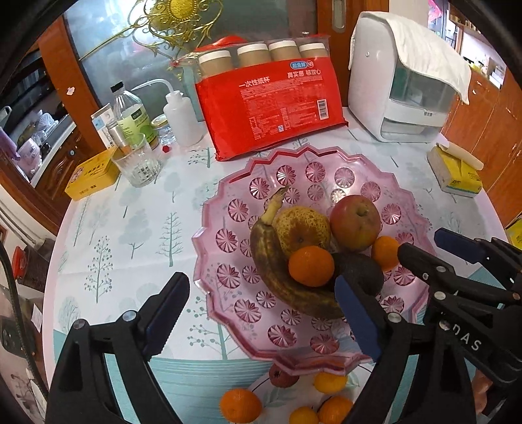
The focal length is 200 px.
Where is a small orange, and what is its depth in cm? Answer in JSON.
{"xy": [310, 265], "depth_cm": 17.8}
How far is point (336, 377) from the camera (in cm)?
15.1
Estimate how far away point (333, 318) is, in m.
0.172
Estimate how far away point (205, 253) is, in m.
0.202
